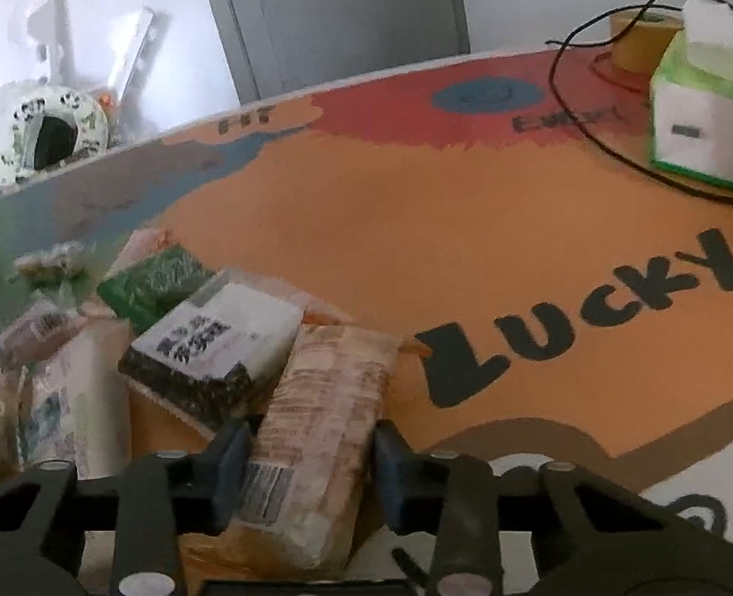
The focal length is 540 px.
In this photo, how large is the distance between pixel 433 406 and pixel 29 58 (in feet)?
6.428

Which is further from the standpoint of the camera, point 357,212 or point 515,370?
point 357,212

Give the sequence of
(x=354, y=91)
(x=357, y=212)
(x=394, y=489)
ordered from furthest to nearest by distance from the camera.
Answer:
(x=354, y=91) > (x=357, y=212) > (x=394, y=489)

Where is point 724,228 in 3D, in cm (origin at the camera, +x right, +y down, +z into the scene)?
(19.2, -3.6, 24.1)

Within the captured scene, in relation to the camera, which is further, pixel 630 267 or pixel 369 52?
pixel 369 52

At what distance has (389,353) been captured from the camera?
15.0cm

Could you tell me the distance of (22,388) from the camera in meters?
0.208

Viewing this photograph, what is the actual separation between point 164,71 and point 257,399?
182.8 centimetres

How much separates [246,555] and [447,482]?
0.054m

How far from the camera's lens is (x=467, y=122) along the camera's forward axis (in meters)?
0.383

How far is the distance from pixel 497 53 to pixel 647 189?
0.309 meters

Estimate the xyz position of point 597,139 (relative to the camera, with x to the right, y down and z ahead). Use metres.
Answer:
(0.150, -0.101, 0.316)

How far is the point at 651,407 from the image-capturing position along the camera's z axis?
17.3cm

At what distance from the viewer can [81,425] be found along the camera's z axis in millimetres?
166

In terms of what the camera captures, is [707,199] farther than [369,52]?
No

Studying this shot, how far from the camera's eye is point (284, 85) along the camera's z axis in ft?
5.963

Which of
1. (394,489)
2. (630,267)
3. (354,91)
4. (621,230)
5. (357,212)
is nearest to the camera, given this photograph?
(394,489)

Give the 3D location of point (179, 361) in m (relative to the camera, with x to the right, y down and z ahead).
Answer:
(-0.067, 0.023, 0.187)

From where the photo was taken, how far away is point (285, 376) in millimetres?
145

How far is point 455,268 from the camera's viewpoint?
253 millimetres

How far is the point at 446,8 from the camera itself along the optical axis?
174.9 cm

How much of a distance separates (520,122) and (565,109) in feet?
0.117

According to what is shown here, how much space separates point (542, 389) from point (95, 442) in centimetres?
15.9
